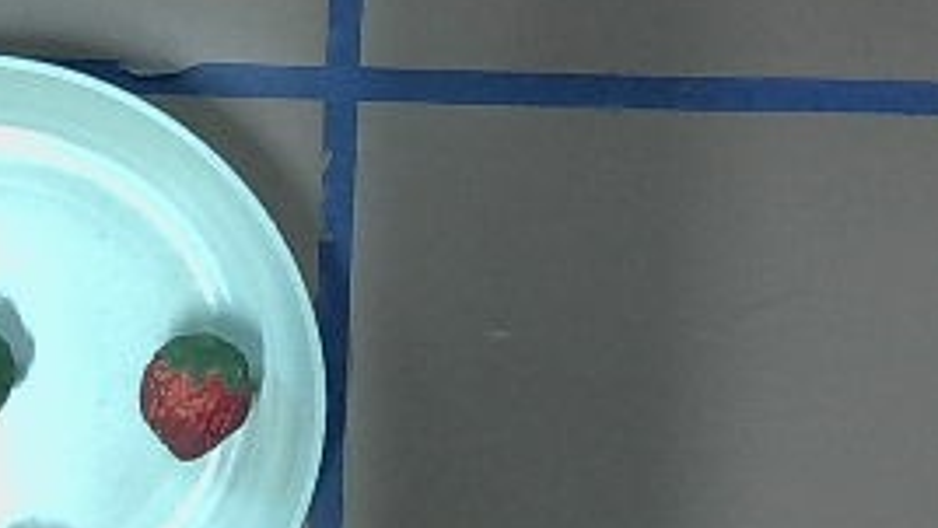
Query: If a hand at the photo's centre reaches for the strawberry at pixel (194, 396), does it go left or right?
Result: left
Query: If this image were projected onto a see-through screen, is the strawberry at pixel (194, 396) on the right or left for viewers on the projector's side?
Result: left
